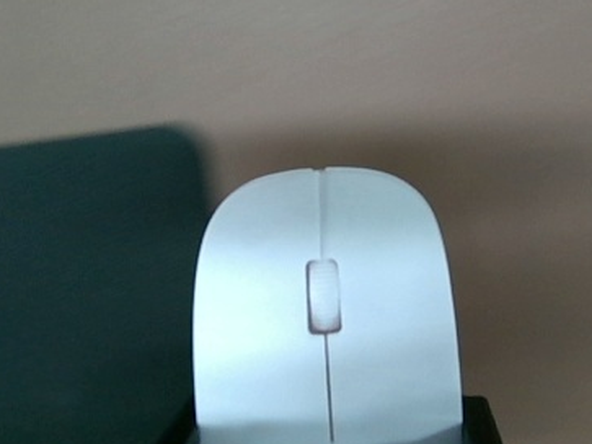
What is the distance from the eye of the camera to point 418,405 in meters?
0.142

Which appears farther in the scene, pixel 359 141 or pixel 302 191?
pixel 359 141

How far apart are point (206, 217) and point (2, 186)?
0.213ft

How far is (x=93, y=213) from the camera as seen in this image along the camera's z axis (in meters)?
0.213

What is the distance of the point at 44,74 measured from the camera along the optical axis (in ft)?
0.668

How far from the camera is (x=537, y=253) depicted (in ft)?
0.673

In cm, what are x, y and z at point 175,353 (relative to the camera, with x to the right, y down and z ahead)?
(-4.0, 4.4, 22.3)

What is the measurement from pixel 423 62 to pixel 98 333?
13.9cm

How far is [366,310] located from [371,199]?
1.02 inches

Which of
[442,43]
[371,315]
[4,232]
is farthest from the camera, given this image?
[4,232]

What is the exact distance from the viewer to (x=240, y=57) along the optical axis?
0.197 metres

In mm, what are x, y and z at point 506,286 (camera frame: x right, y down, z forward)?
(71, 22, 209)

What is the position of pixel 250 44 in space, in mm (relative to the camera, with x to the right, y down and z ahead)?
(-14, -55, 196)

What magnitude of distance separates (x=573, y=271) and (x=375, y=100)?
89mm

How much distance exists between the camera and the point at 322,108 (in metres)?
0.199

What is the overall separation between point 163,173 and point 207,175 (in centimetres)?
1.4

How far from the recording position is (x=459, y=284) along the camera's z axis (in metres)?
0.210

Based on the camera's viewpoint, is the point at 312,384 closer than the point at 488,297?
Yes

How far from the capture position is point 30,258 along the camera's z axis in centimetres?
21.8

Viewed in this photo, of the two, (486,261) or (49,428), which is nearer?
(486,261)

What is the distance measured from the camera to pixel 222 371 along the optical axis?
0.477 feet

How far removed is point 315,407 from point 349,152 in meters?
0.087

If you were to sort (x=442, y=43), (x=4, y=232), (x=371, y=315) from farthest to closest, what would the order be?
1. (x=4, y=232)
2. (x=442, y=43)
3. (x=371, y=315)
